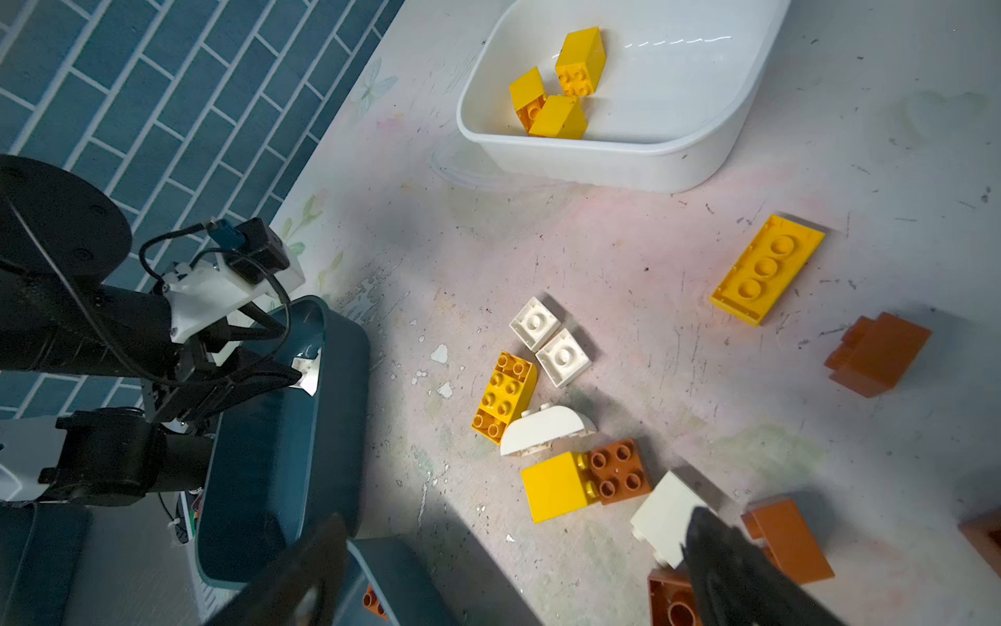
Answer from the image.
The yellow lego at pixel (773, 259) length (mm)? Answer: 68 mm.
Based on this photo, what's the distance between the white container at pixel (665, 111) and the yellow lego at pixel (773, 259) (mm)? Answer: 156 mm.
